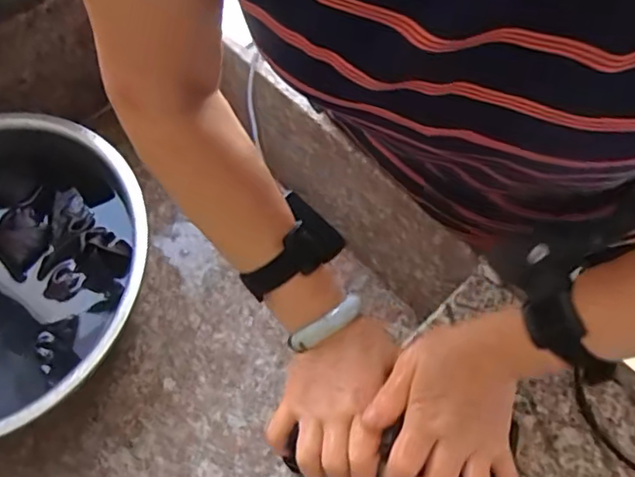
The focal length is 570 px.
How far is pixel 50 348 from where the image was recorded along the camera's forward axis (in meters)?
0.575

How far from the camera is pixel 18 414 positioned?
1.704 ft

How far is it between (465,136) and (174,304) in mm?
506

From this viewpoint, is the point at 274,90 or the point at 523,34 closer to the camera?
the point at 523,34

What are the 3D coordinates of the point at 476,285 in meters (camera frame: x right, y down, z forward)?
(0.134, 0.040, 0.514)

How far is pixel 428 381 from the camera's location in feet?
1.388

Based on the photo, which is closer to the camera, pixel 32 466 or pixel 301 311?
pixel 301 311

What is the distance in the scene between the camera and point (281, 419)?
452 millimetres

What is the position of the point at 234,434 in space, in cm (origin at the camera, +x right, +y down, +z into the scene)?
(-9.5, 21.4, 63.2)

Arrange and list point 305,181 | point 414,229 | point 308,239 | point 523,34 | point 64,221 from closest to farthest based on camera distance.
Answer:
1. point 523,34
2. point 308,239
3. point 414,229
4. point 64,221
5. point 305,181

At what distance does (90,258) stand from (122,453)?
0.215 meters

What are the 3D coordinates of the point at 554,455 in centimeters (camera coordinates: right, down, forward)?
(17.7, 16.4, 46.3)

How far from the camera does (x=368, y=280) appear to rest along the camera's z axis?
0.721m

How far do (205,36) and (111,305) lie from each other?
0.346 meters

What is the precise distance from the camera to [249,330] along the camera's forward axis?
0.690 metres

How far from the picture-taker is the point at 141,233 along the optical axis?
0.592m

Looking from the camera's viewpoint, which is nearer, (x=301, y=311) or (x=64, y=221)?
(x=301, y=311)

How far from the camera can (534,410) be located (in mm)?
476

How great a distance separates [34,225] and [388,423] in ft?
1.498

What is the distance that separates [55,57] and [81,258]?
0.286 m

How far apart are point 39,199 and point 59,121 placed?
0.096m

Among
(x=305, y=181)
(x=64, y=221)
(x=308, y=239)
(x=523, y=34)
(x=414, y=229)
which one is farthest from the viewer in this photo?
(x=305, y=181)

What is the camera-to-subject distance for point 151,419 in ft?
2.094
